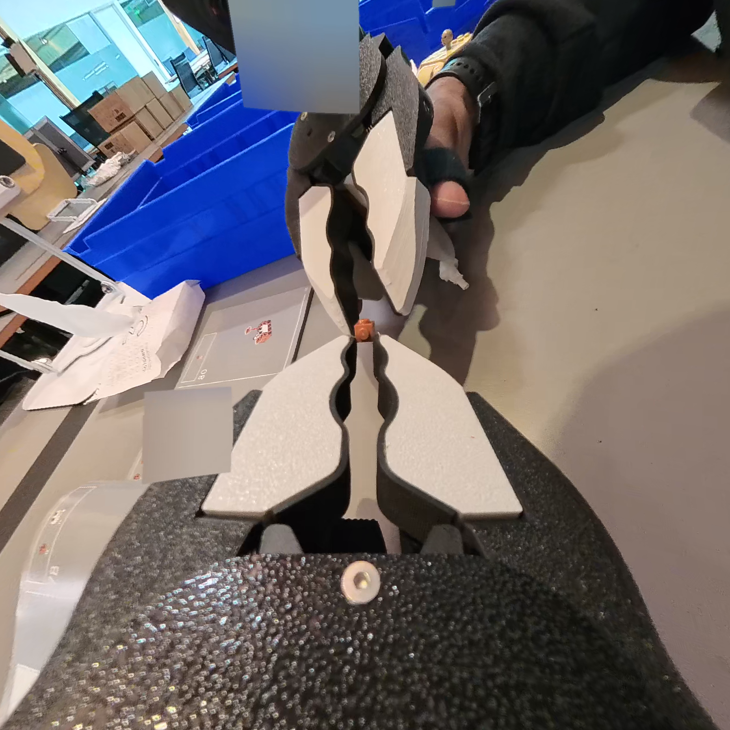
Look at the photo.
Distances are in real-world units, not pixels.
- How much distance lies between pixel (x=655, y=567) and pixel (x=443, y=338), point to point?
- 137 millimetres or so.
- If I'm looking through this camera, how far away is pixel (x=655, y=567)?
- Maybe 112 millimetres.
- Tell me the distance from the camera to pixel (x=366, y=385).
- Roughly 207 millimetres from the viewpoint.
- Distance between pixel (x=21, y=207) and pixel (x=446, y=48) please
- Roughly 1968 millimetres in a straight line.
